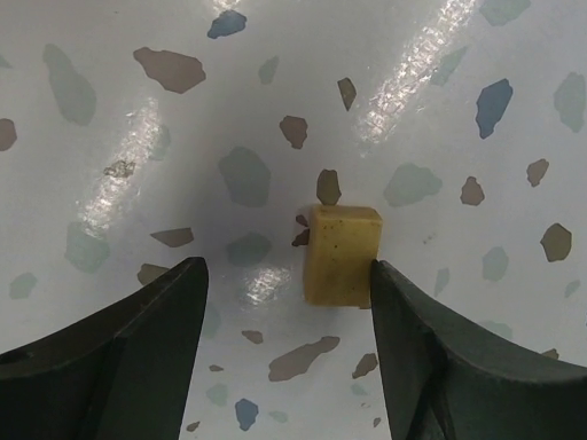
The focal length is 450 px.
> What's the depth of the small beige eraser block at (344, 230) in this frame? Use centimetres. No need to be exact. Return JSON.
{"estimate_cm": 14}
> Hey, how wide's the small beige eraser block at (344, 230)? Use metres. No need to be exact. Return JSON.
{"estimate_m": 0.02}
